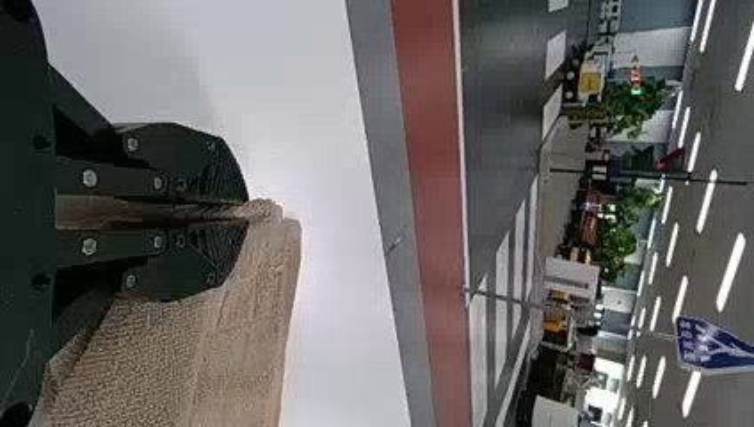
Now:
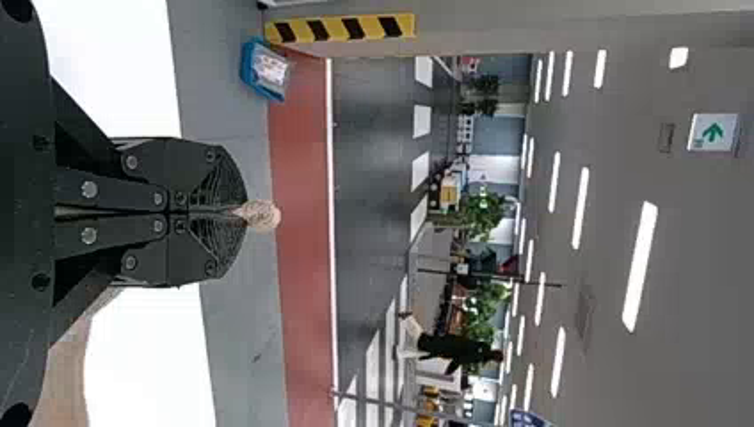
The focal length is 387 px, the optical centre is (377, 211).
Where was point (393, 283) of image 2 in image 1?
[524, 184]
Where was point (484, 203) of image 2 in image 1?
[637, 89]
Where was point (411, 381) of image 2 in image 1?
[540, 285]
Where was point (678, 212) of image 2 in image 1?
out of view
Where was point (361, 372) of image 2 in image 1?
[492, 271]
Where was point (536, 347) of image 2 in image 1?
[694, 256]
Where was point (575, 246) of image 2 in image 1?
out of view
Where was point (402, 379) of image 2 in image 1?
[530, 284]
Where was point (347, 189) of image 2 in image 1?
[475, 72]
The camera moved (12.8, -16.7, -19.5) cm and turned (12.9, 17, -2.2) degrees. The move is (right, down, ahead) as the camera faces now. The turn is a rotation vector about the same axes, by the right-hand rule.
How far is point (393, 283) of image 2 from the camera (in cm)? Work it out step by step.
In image 1: (524, 184)
Lens distortion: small
With the camera's turn undone = (524, 184) rotated by (-12.9, -17, 2.2) degrees = (402, 274)
Parallax in x = 402 − 393 = 9 px, too small to triangulate
Depth by eye ≈ 585.7 cm
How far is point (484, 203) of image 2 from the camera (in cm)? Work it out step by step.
In image 1: (637, 89)
Lens distortion: small
With the camera's turn undone = (637, 89) rotated by (-12.9, -17, 2.2) degrees = (490, 196)
Parallax in y = 196 − 203 = -7 px, too small to triangulate
Depth by eye ≈ 938.7 cm
